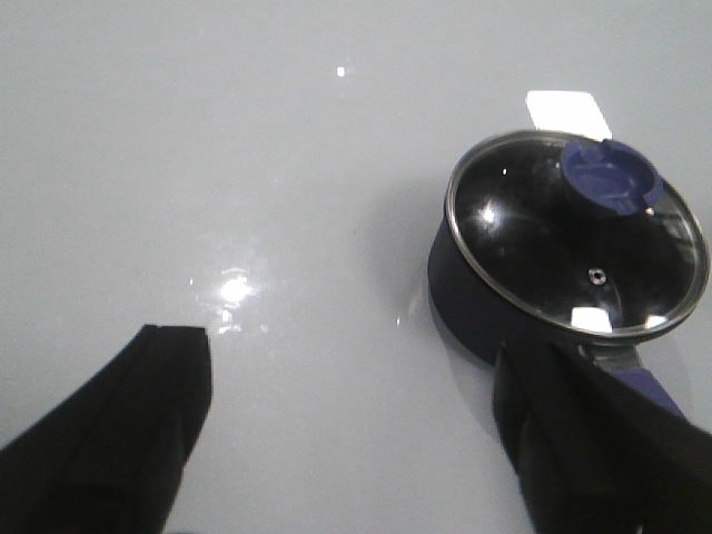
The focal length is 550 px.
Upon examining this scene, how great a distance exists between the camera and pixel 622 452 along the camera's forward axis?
0.085 meters

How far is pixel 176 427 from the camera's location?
0.316ft

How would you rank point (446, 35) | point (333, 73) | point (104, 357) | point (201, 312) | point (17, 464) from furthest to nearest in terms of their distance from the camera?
point (446, 35) > point (333, 73) > point (201, 312) > point (104, 357) > point (17, 464)

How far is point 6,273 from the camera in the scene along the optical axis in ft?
1.288

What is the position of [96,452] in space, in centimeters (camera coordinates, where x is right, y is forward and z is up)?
(-3.8, 8.0, -3.0)

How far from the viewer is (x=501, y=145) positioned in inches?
15.76

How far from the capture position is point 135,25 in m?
0.573

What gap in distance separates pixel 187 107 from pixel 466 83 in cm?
28.6

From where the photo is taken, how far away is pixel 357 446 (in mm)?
353

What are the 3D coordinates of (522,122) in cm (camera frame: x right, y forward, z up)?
(16.7, 55.5, 12.3)

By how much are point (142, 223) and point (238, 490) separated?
21.4cm

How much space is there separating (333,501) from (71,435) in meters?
0.282

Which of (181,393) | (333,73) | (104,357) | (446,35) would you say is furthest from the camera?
(446,35)

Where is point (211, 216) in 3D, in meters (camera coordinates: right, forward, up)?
(-0.116, 0.442, 0.023)

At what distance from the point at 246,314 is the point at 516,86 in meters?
0.386

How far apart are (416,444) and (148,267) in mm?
229

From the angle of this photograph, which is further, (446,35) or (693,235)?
(446,35)

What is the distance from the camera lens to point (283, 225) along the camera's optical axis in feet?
1.463

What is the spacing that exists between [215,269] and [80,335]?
0.324 ft

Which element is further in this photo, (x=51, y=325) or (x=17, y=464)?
(x=51, y=325)

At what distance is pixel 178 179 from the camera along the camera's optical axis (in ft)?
1.509

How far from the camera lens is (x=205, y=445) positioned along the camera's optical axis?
1.122 ft

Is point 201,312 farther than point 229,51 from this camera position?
No
